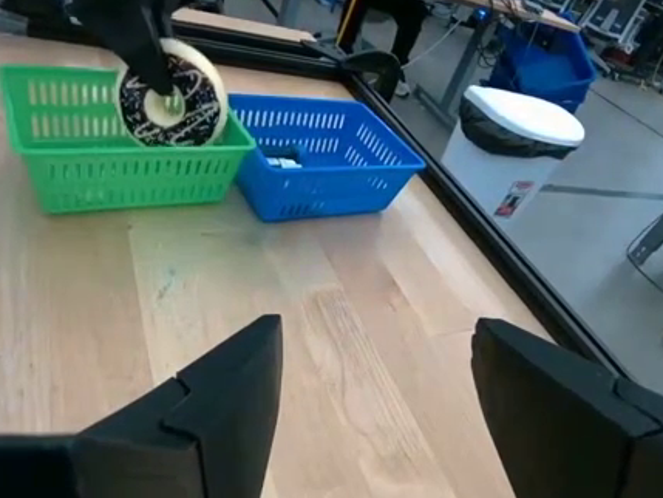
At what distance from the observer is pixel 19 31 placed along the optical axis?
1.614 feet

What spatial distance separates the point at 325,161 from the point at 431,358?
0.235 m

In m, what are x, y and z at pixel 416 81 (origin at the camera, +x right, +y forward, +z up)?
(0.573, 3.365, 1.130)

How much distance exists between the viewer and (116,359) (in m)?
0.262

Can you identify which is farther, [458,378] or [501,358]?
[458,378]

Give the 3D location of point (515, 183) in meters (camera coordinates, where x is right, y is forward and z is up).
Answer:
(0.627, 1.705, 0.224)

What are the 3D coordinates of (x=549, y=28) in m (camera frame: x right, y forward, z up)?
(1.216, 2.777, 1.229)

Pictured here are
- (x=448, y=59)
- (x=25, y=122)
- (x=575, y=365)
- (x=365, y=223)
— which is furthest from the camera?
(x=448, y=59)

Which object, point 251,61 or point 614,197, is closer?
point 251,61

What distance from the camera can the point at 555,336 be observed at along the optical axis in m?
0.392

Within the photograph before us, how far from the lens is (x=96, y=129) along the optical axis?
15.53 inches

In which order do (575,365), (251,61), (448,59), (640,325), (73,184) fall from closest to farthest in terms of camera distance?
1. (575,365)
2. (73,184)
3. (251,61)
4. (640,325)
5. (448,59)

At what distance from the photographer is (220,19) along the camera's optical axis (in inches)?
27.07

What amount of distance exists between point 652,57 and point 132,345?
5.913m

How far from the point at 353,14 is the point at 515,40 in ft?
3.238

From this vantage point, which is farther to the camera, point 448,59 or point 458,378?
point 448,59

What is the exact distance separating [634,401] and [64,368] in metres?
0.256

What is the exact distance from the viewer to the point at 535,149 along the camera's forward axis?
1.596 m

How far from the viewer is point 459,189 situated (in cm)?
50.6

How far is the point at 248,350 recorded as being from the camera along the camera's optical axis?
3.38 inches

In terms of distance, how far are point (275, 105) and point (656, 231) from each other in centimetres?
255.5

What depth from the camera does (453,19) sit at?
156.24 inches

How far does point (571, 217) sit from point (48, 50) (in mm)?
2638
